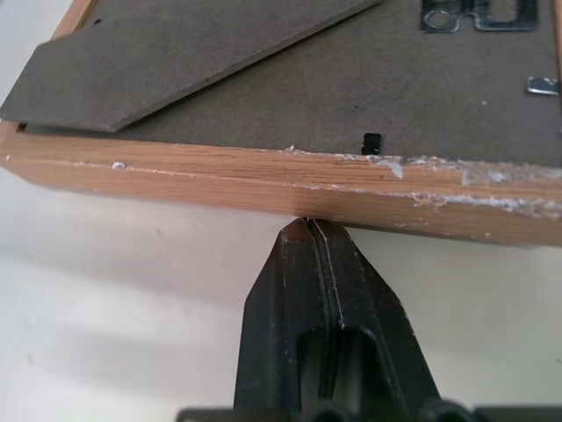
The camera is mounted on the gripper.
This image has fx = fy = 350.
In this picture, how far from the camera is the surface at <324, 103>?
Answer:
9.1 cm
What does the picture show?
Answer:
A black gripper points at the edge of a wooden frame with a grey backing board, on a white surface.
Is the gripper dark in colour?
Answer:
Yes, it's dark.
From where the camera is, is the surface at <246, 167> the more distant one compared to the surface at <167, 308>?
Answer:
No
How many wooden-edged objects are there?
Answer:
There is one wooden-edged object.
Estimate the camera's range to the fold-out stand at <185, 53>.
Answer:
10.3 cm
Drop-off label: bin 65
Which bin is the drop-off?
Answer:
Bin 65
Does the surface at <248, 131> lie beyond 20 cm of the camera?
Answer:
No
